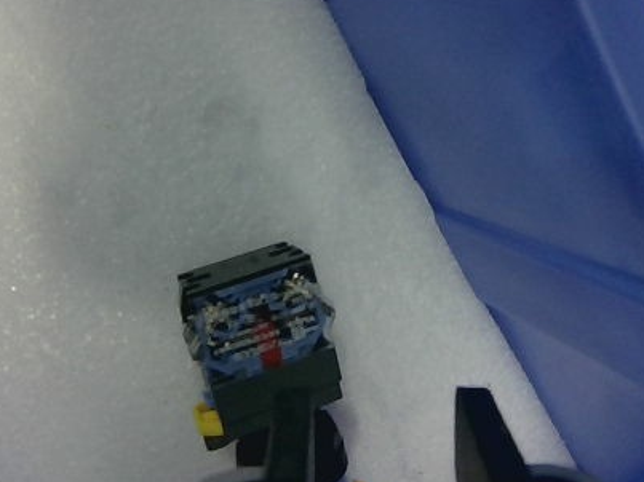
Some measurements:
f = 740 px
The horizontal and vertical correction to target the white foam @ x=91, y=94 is 76 millimeters to the left and 73 millimeters up.
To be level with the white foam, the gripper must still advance 49 millimeters.
